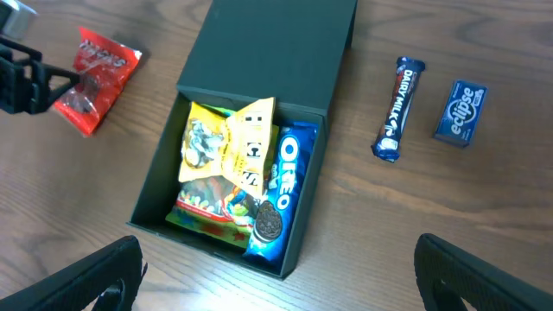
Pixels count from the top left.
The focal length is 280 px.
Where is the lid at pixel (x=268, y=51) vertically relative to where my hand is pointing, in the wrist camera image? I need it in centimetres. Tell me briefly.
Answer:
Should be 4.2 cm up.
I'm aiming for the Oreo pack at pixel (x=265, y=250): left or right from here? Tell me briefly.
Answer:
left
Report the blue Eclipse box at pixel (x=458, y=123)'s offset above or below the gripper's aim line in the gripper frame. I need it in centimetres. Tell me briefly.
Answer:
Move 3.5 cm down.
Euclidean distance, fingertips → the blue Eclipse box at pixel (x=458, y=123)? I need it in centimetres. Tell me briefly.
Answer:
It measures 33.4 cm.
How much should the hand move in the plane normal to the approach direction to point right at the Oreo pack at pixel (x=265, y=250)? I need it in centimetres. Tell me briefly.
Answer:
It's 1.0 cm left and 15.5 cm down.
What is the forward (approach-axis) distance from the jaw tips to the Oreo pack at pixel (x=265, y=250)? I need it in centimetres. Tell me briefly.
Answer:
Approx. 16.7 cm.
